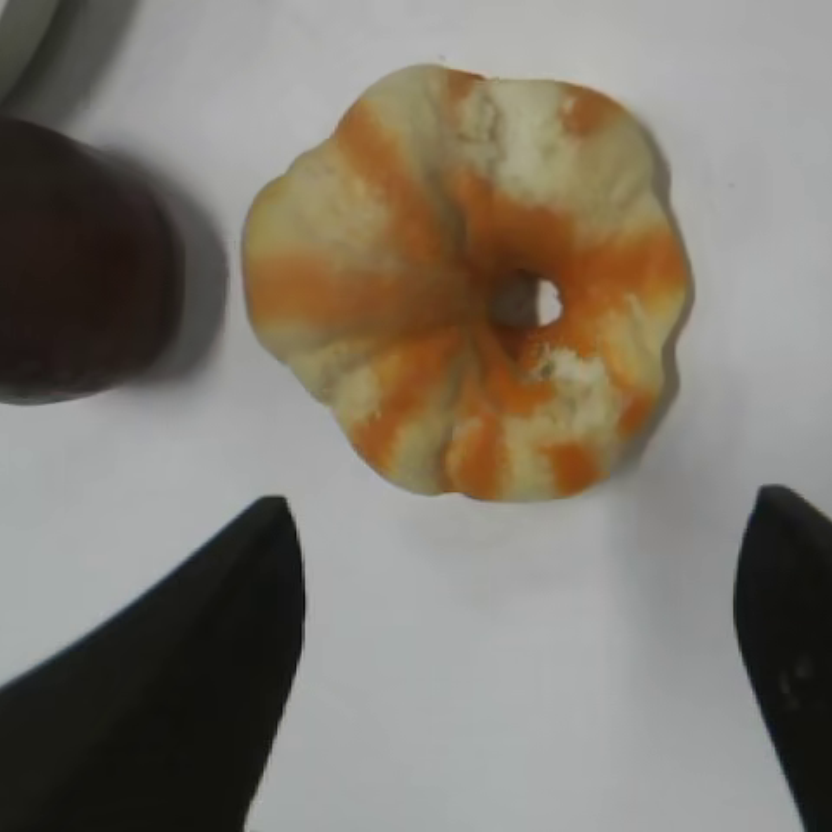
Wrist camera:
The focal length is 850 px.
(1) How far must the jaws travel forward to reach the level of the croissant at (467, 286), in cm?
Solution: Around 8.4 cm
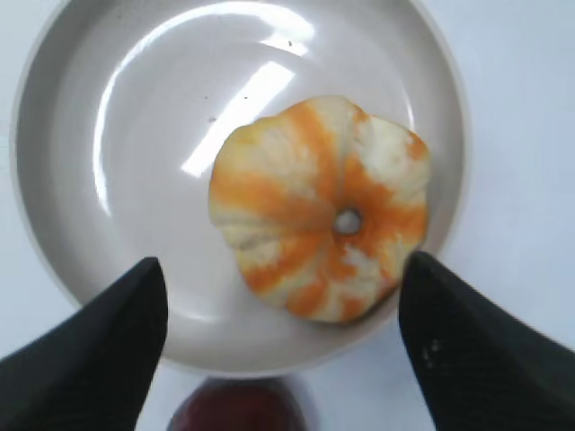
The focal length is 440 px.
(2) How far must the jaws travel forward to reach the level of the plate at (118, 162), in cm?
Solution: Around 11.3 cm
